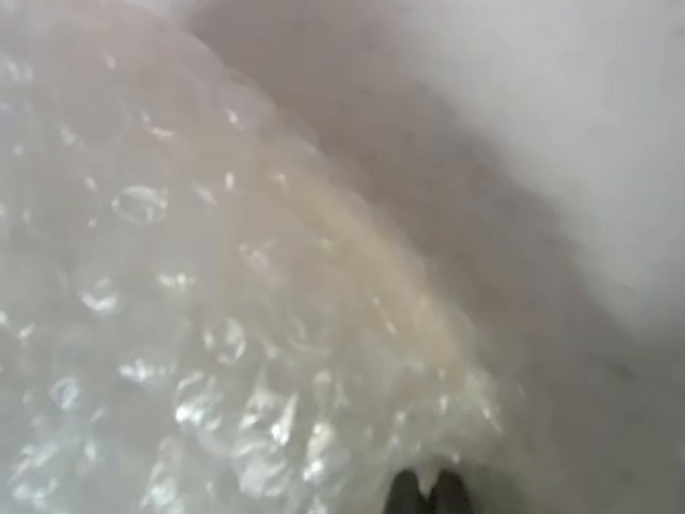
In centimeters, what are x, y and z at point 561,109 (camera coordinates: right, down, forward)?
(3.1, -2.0, 8.9)

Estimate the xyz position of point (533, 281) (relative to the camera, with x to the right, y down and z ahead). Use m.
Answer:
(0.029, 0.003, 0.096)

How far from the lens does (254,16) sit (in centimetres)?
12.3

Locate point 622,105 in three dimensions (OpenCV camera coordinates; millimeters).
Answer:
(38, -19, 83)

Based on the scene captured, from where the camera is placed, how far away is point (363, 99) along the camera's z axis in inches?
4.30

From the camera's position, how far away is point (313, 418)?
0.099 m

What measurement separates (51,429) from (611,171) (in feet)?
0.269

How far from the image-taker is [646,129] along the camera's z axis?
8.2cm

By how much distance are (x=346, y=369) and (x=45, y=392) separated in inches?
1.57

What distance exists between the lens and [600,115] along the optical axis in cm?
8.6

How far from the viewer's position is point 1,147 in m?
0.094

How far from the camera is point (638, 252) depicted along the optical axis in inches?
3.39

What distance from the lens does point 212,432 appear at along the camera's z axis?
9.8cm

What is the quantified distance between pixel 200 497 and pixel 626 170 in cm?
7.1

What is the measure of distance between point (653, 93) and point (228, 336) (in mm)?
66

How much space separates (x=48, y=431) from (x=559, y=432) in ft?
0.231

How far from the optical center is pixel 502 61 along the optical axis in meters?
0.093
